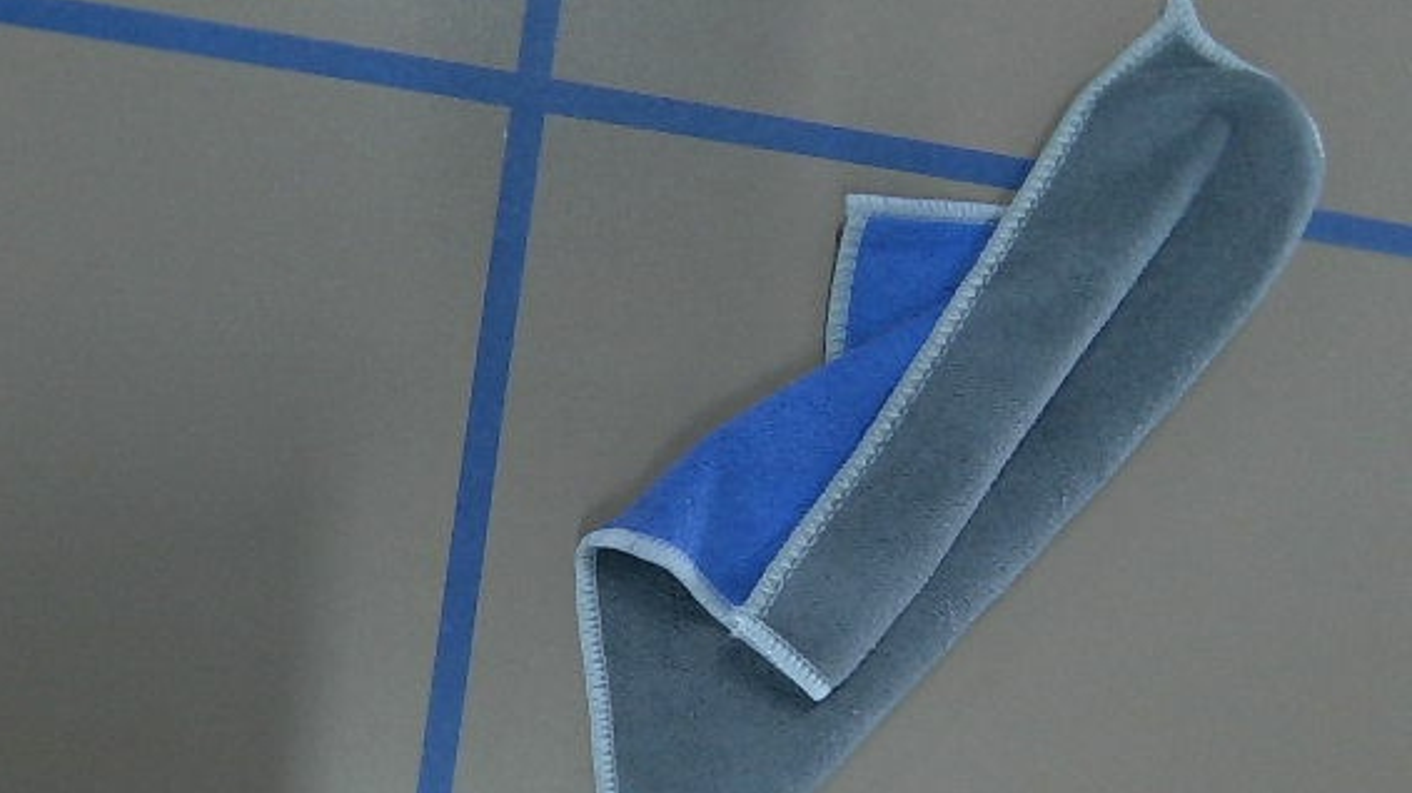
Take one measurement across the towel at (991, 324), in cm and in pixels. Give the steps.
True size ~ 28.9 cm
Opposite edges: (592, 752), (1239, 60)
Apparent size = sqrt((1239 - 592)**2 + (752 - 60)**2) = 947 px
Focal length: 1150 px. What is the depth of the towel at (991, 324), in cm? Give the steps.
Depth = focal length * true size / apparent size = 1150 * 28.9 / 947 = 35.1 cm
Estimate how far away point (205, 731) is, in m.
0.33
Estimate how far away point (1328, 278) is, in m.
0.36
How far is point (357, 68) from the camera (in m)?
0.33
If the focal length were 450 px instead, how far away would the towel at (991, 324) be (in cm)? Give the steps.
Depth = focal length * true size / apparent size = 450 * 28.9 / 947 = 13.7 cm
